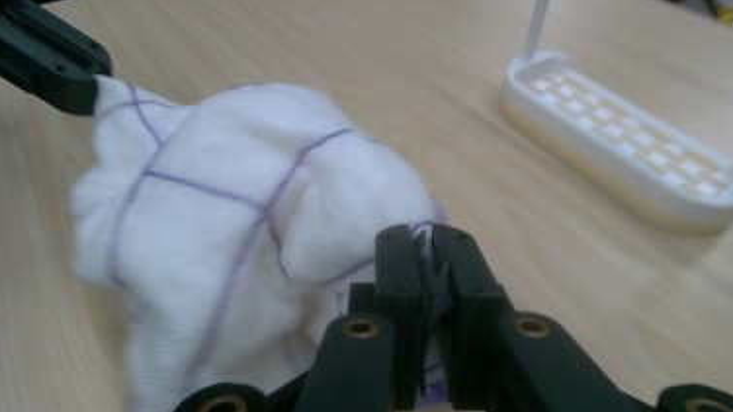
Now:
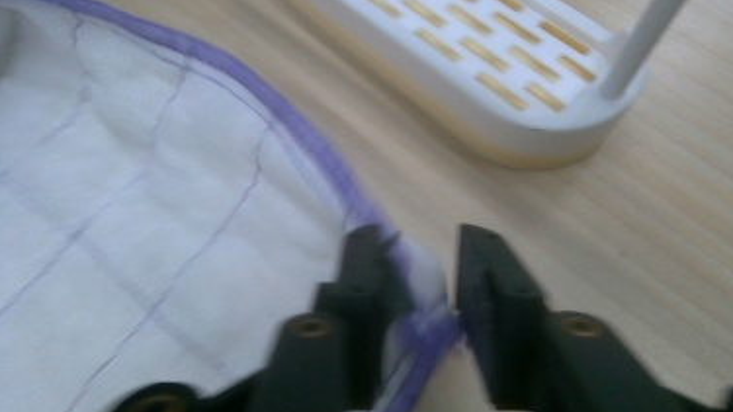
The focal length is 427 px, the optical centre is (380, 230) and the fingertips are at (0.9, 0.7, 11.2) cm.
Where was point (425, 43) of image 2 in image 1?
[607, 141]
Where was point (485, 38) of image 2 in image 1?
[648, 155]
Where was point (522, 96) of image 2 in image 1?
[680, 188]
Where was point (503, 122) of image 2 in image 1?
[675, 196]
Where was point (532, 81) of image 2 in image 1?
[683, 182]
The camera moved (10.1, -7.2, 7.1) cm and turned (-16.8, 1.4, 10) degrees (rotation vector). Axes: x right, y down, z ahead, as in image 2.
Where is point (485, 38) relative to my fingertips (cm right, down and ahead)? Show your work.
Same point in image 1: (648, 155)
Lens distortion: small
With the camera's turn undone = (648, 155) rotated by (16.8, -1.4, -10) degrees = (634, -34)
Shift in x = 634 - 485 = 149 px
Pixels from centre = 634 - 380 = 254 px
Depth = (focal length · move right - pixels from centre · move ahead) / shift = (427 · 10.1 - 254 · 7.1) / 149 = (4312.7 - 1803.4) / 149 = 2509.3 / 149 = 16.8 cm
Right of the camera = (x - centre x) · depth / focal length = (485 - 380) · 16.8 / 427 = 4.1 cm
Down from the camera = (y - centre y) · depth / focal length = (38 - 230) · 16.8 / 427 = -7.6 cm
Offset = (right, down, depth) - fingertips = (4.1, -7.6, 16.8) - (0.9, 0.7, 11.2) = (3.2, -8.3, 5.6) cm
Between the fingers? no
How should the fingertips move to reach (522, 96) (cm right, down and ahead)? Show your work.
Same point in image 1: (680, 188)
Lens distortion: small
With the camera's turn undone = (680, 188) rotated by (16.8, -1.4, -10) degrees = (668, -1)
Shift in x = 668 - 522 = 146 px
Pixels from centre = 668 - 380 = 288 px
Depth = (focal length · move right - pixels from centre · move ahead) / shift = (427 · 10.1 - 288 · 7.1) / 146 = (4312.7 - 2044.8) / 146 = 2267.9 / 146 = 15.5 cm
Right of the camera = (x - centre x) · depth / focal length = (522 - 380) · 15.5 / 427 = 5.2 cm
Down from the camera = (y - centre y) · depth / focal length = (96 - 230) · 15.5 / 427 = -4.9 cm
Offset = (right, down, depth) - fingertips = (5.2, -4.9, 15.5) - (0.9, 0.7, 11.2) = (4.3, -5.6, 4.3) cm
Between the fingers? no
